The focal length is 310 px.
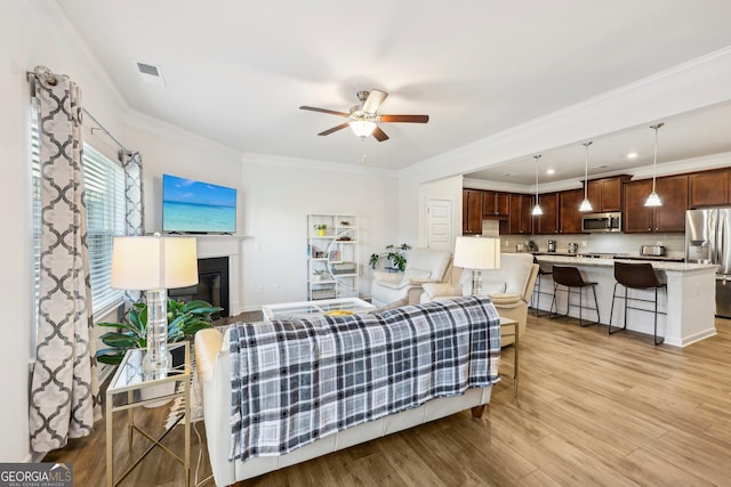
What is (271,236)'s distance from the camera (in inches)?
207

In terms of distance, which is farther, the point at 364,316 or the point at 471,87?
the point at 471,87

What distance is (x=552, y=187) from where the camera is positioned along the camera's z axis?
7.25 metres

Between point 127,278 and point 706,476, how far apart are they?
123 inches

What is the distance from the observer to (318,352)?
146 centimetres

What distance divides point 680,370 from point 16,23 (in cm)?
543

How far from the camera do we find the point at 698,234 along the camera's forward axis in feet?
16.1

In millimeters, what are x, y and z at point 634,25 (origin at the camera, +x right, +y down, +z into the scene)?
(1715, -1391, 1986)

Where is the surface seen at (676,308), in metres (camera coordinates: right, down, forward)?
(3.56, 0.74, 3.56)

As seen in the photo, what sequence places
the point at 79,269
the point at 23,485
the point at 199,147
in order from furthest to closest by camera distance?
the point at 199,147 > the point at 79,269 > the point at 23,485

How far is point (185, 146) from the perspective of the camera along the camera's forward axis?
4148mm

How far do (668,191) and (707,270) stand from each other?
223 centimetres

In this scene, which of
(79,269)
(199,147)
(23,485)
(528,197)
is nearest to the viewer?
(23,485)

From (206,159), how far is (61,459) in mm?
3655

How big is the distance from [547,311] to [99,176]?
6034 millimetres

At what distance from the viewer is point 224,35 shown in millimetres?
2131

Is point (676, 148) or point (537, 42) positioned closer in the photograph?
point (537, 42)

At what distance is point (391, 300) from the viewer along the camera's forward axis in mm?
4855

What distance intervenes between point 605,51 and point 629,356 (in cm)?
292

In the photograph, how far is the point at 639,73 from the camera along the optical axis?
2.54m

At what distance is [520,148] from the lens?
379cm

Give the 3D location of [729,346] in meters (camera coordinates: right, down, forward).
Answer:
(4.12, 1.16, 3.53)

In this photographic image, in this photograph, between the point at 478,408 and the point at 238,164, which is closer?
the point at 478,408
